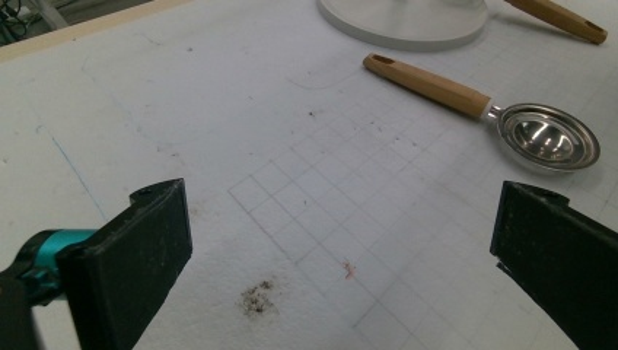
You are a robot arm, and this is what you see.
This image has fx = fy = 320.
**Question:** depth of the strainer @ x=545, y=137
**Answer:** Somewhere near 24.9 cm.

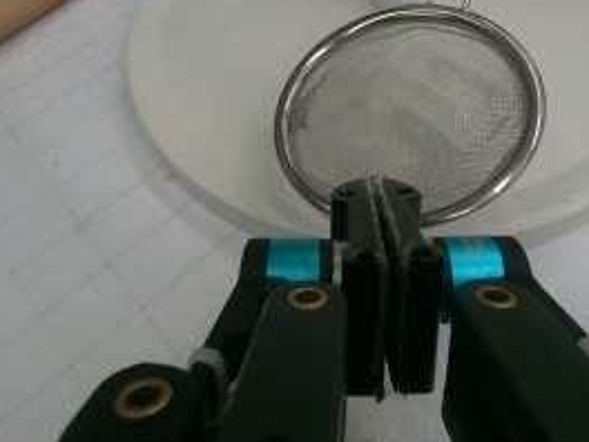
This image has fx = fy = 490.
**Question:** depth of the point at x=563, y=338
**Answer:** Somewhere near 6.0 cm.

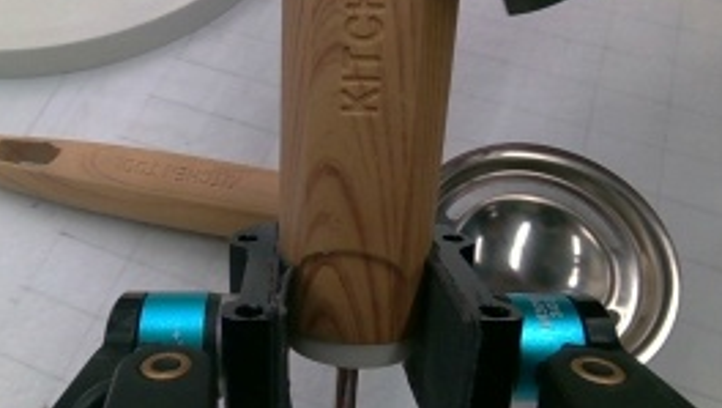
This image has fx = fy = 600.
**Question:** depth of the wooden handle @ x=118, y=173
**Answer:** Somewhere near 16.4 cm.

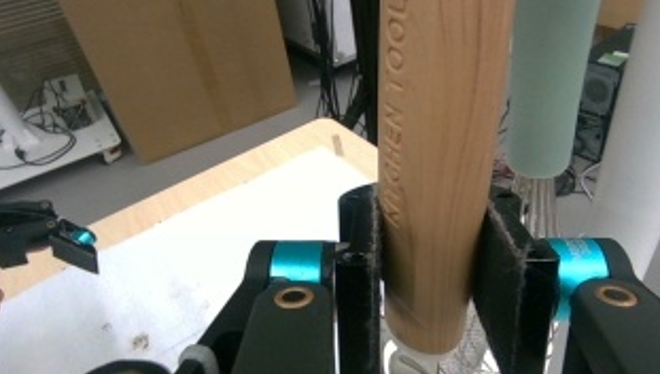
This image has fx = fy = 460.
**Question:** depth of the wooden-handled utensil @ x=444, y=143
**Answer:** Somewhere near 8.0 cm.

